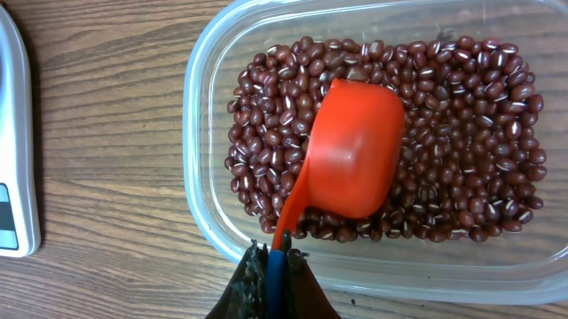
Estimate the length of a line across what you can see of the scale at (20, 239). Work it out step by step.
Actual size ≈ 17.3 cm
Opposite edges: (20, 37), (20, 256)
Apparent size = 256 - 37 = 219 px
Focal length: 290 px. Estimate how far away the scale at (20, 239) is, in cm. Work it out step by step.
Distance = focal length · actual size / apparent size = 290 · 17.3 / 219 = 22.9 cm
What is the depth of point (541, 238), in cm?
15.5
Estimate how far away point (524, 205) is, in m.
0.120
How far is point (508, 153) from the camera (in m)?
0.124
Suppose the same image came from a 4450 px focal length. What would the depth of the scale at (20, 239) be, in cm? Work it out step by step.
Distance = focal length · actual size / apparent size = 4450 · 17.3 / 219 = 351.5 cm
